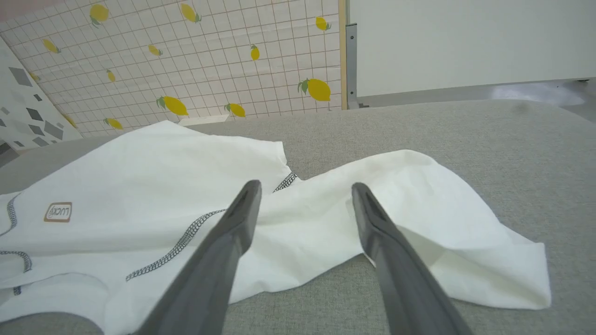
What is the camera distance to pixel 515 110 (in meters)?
0.302

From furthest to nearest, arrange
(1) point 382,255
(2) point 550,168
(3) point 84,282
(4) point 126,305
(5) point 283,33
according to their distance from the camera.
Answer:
(5) point 283,33 → (2) point 550,168 → (3) point 84,282 → (4) point 126,305 → (1) point 382,255

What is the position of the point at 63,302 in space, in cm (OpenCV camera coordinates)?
(-18.3, 10.7, 17.0)

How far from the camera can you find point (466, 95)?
962 millimetres

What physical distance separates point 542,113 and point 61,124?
1.629 m

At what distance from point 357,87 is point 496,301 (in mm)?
966

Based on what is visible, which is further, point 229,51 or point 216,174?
point 229,51

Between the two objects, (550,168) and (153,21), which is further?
(153,21)

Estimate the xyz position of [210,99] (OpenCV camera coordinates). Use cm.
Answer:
(-33.8, -26.3, 90.0)

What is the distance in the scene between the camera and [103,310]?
16.1 centimetres

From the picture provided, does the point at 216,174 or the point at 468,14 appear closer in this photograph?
the point at 216,174

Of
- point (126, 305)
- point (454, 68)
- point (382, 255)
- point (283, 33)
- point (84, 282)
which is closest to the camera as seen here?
point (382, 255)

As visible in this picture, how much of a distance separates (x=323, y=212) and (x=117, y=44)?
3.313 feet

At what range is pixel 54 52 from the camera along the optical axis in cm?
81.7

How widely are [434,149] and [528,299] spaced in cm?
15.1

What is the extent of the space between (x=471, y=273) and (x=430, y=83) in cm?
101.7

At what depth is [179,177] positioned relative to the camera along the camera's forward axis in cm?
21.1

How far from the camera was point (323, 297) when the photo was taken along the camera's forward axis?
14.8cm

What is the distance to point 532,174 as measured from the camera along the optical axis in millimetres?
206

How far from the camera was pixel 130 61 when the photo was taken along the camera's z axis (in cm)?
82.4

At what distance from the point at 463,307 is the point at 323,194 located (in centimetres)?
11.4

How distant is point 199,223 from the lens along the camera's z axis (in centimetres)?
18.2

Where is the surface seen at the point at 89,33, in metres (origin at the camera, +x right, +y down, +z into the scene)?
(-0.726, -0.467, 0.766)
